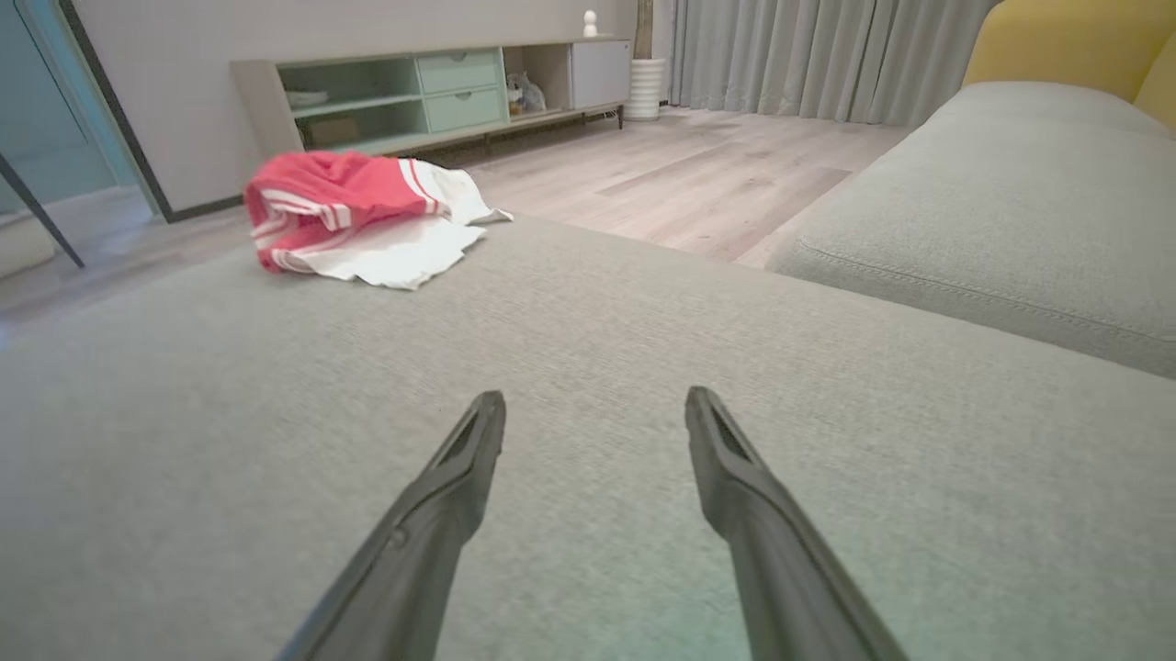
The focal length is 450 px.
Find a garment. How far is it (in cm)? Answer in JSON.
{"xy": [361, 217], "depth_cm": 35.8}
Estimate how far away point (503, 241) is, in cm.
39.6
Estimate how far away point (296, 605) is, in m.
0.147
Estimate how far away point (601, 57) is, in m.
2.469
